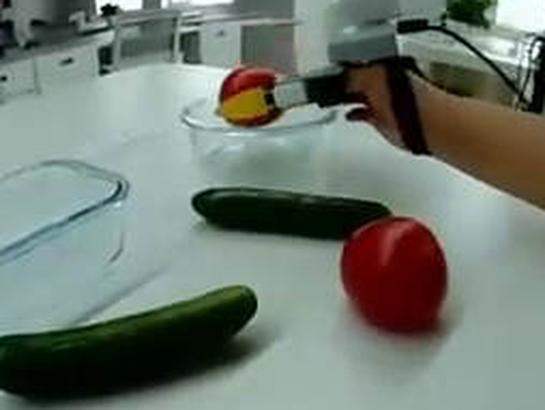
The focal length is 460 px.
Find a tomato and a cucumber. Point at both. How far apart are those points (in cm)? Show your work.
Tomato: at (391, 256), depth: about 25.1 cm
Cucumber: at (119, 353), depth: about 22.1 cm
Gap across the image: about 15.4 cm
Depth gap = 25.1 - 22.1 = 3.0 cm
Distance = sqrt(gap across the image^2 + depth gap^2) = sqrt(15.4^2 + 3.0^2) = 15.7 cm
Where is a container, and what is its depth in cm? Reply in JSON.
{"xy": [20, 254], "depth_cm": 24.1}
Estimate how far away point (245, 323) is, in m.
0.25
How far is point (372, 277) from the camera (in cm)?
25.3
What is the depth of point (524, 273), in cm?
32.5
